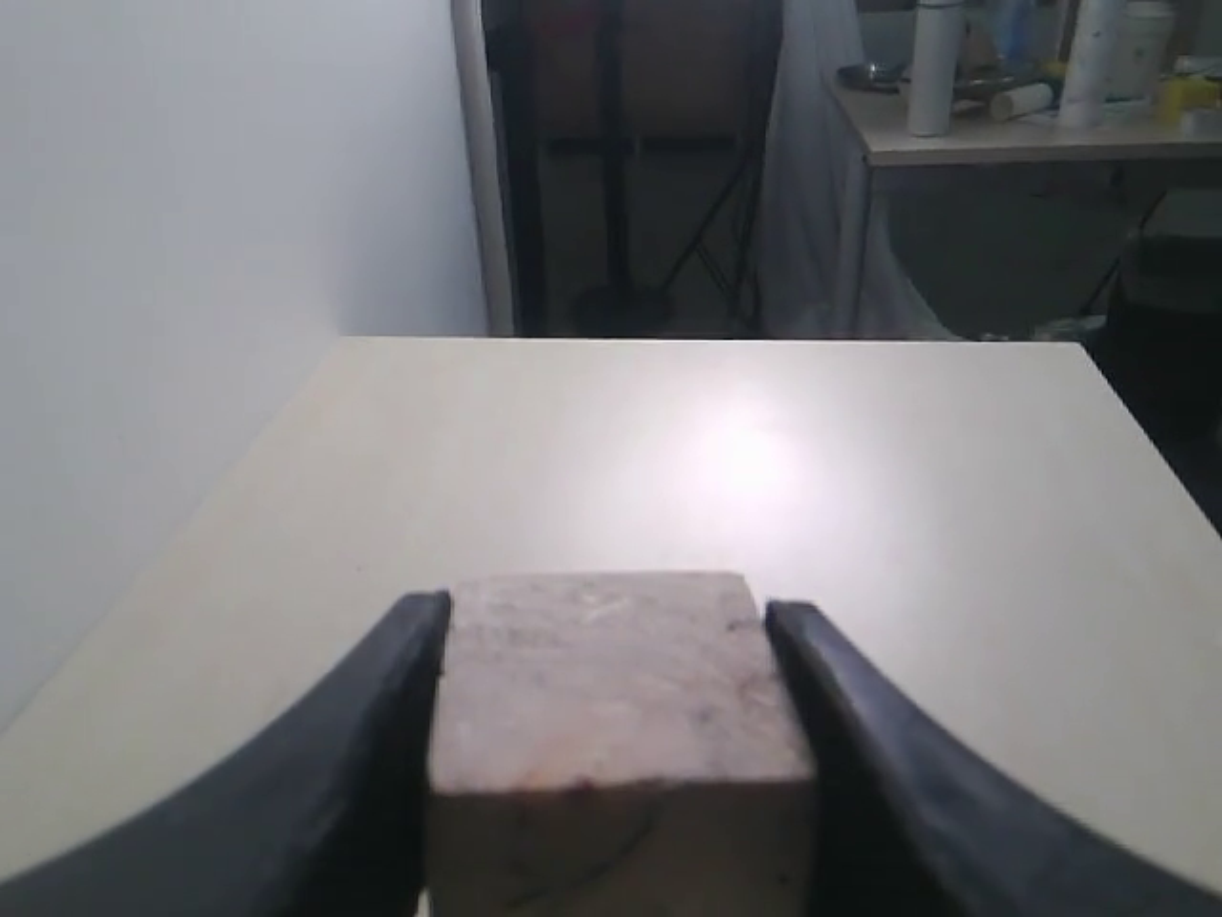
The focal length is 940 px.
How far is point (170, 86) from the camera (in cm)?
62.2
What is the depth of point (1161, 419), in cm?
204.3
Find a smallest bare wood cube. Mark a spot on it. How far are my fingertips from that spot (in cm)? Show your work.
Where the fingertips would meet: at (620, 667), depth: about 12.0 cm
Smallest bare wood cube: at (621, 772), depth: about 8.1 cm
Forward = object depth - fingertip depth = 8.1 - 12.0 = -3.9 cm
Right of the fingertips: about 0.0 cm
Down from the fingertips: about -0.1 cm
Total distance = sqrt(forward^2 + right^2 + down^2) = sqrt((-3.9)^2 + 0.0^2 + (-0.1)^2) = 3.9 cm
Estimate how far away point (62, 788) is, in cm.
46.8
